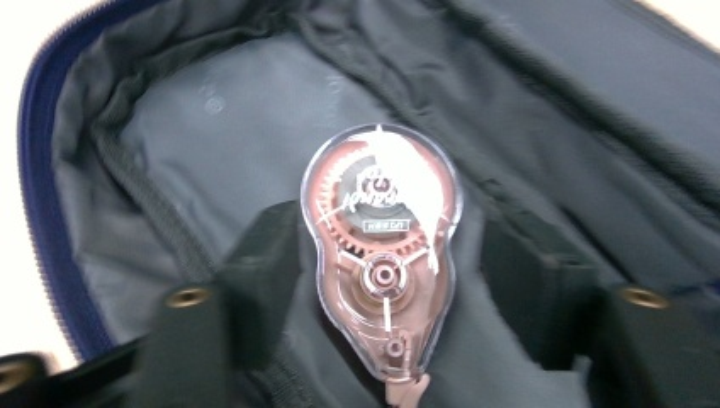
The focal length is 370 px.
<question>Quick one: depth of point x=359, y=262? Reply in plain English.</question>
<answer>It's 8.5 cm away.</answer>
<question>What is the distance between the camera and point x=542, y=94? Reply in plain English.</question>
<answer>Point x=542, y=94 sits about 11.4 cm away.</answer>
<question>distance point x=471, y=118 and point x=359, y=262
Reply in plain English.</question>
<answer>Roughly 7.7 cm in a straight line.</answer>
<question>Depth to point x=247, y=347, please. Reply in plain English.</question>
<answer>That's 6.5 cm.</answer>
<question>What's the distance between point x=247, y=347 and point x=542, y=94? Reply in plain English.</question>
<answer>Looks like 10.8 cm.</answer>
